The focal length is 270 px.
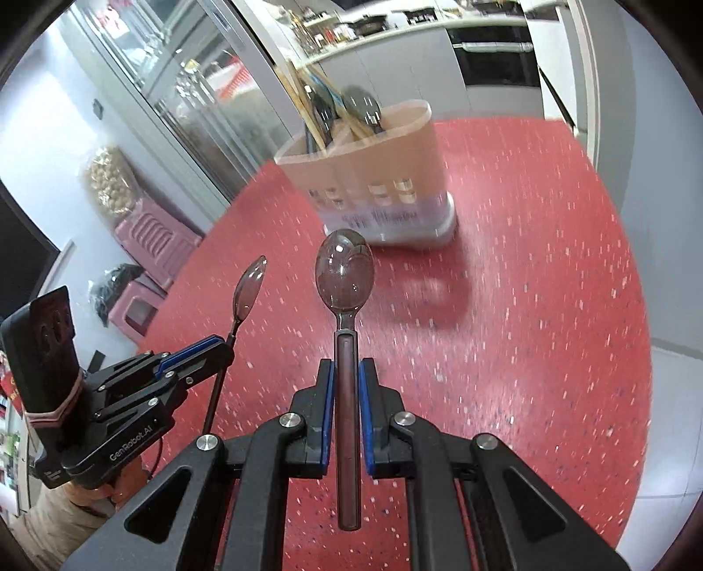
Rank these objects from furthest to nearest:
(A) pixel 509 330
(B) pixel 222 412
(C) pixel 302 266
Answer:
(C) pixel 302 266, (B) pixel 222 412, (A) pixel 509 330

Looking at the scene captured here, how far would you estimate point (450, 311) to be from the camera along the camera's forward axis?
224mm

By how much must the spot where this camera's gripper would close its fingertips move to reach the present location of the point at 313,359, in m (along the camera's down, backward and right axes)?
(0.021, -0.128, -0.031)

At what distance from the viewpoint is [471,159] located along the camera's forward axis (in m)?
0.33

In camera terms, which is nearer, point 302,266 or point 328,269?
point 328,269

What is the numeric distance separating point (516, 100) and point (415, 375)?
1953 mm

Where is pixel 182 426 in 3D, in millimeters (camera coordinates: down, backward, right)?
(165, -278, -211)

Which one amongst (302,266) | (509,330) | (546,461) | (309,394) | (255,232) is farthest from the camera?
(255,232)

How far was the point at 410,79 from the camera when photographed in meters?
1.39

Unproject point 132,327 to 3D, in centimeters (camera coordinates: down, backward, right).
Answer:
(16.3, -123.2, -125.3)

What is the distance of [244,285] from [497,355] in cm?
19.7

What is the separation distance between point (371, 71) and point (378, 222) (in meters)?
1.99

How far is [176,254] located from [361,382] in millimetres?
1572

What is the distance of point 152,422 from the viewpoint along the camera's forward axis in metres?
0.10

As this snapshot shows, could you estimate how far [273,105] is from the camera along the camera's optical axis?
0.53 meters

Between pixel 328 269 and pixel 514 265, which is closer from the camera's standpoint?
pixel 328 269

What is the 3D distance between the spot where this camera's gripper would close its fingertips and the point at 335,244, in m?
0.07

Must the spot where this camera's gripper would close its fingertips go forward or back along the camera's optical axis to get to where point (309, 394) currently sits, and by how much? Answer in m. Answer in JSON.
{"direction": "back", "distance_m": 0.033}

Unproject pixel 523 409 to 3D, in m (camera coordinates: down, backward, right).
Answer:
(0.079, -0.153, 0.130)

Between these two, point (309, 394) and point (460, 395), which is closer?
point (309, 394)

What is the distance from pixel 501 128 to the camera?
351 millimetres

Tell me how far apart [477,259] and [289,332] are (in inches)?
8.27

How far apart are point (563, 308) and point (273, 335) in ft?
0.96

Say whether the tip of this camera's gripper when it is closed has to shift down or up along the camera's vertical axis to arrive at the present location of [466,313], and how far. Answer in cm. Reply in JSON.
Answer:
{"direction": "up", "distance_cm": 2.5}

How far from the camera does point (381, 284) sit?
273 millimetres

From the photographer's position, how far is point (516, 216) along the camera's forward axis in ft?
0.80

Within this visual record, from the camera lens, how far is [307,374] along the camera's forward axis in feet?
0.82
